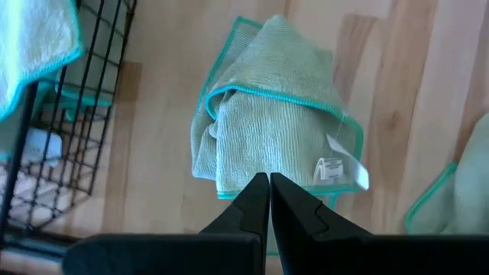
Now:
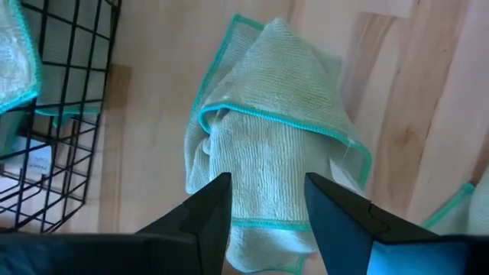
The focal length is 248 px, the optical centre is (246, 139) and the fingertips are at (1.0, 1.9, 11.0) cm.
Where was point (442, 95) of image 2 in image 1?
[421, 84]
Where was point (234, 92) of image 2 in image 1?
[240, 75]
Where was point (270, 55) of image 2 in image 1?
[270, 44]
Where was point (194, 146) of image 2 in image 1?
[200, 132]
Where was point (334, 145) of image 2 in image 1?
[329, 120]
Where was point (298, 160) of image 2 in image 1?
[298, 132]
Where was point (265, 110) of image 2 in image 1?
[268, 89]
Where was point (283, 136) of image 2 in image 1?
[284, 111]
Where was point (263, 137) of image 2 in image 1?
[266, 114]
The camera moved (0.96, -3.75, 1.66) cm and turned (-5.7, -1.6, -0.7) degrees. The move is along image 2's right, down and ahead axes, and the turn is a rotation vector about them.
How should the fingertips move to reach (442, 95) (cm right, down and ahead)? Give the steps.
Match in image 1: (421, 84)
Lens distortion: small
With the camera's turn undone = (421, 84) rotated by (5.7, 1.6, 0.7) degrees = (438, 58)
Shift in y = 58 - 95 = -37 px
Pixels from centre = 58 - 139 = -81 px
Depth = (focal length · move down - pixels from centre · move ahead) / shift = (248 · (-3.75) - (-81) · 1.66) / (-37) = (-930 - (-134.46)) / (-37) = -795.54 / (-37) = 21.5 cm
Right of the camera ≈ 17.2 cm
Down from the camera ≈ -3.9 cm
From the fingertips = (right, down, depth) - fingertips = (17.2, -3.9, 21.5) - (1.0, 1.9, 11.0) = (16.2, -5.8, 10.5) cm
Between the fingers? no
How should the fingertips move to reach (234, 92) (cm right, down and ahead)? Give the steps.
Match in image 1: (240, 75)
Lens distortion: small
With the camera's turn undone = (240, 75) rotated by (5.7, 1.6, 0.7) degrees = (248, 48)
Shift in y = 48 - 92 = -44 px
Pixels from centre = 48 - 139 = -91 px
Depth = (focal length · move down - pixels from centre · move ahead) / shift = (248 · (-3.75) - (-91) · 1.66) / (-44) = (-930 - (-151.06)) / (-44) = -778.94 / (-44) = 17.7 cm
Right of the camera = (x - centre x) · depth / focal length = (234 - 246) · 17.7 / 248 = -0.9 cm
Down from the camera = (y - centre y) · depth / focal length = (92 - 139) · 17.7 / 248 = -3.4 cm
From the fingertips = (right, down, depth) - fingertips = (-0.9, -3.4, 17.7) - (1.0, 1.9, 11.0) = (-1.9, -5.3, 6.7) cm
Between the fingers? no
